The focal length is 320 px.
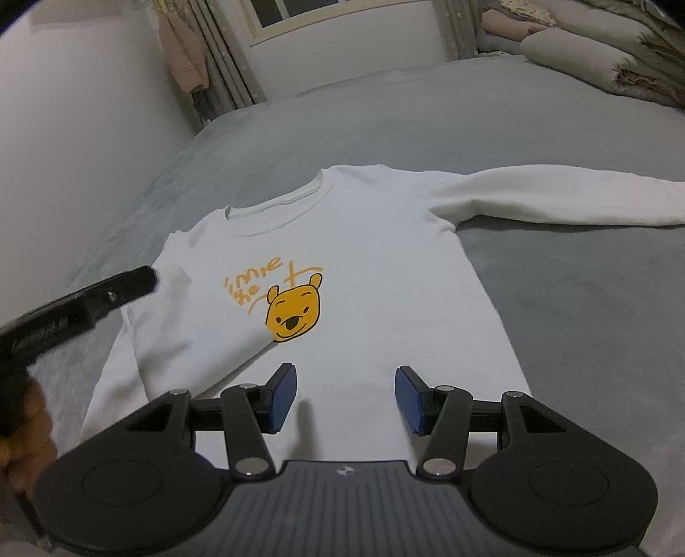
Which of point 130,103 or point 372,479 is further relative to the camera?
point 130,103

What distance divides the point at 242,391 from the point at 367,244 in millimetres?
187

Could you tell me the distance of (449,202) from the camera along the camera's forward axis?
25.1 centimetres

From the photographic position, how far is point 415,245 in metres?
0.24

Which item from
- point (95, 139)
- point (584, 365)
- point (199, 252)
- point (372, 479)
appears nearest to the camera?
point (372, 479)

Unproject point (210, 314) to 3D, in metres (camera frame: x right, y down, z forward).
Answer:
(-0.110, 0.015, 0.246)

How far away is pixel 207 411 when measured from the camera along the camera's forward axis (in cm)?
8.4

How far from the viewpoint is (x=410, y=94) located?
0.66m

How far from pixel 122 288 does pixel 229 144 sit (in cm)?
79.6

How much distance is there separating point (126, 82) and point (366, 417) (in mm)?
2339

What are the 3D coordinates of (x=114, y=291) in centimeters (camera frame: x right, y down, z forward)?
(-13.2, -0.2, 14.9)

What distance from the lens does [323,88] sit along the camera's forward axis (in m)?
1.08

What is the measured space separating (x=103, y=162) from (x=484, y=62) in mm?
1866

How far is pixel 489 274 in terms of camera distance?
206mm

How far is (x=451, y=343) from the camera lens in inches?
6.74

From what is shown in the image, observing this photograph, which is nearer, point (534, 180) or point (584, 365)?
point (584, 365)

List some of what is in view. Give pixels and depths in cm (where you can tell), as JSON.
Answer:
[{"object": "grey bed", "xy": [557, 150], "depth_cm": 30.3}, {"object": "white long-sleeved shirt", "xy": [368, 266], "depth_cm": 24.0}, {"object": "white wall", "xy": [86, 129]}]

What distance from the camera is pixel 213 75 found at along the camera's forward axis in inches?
68.91
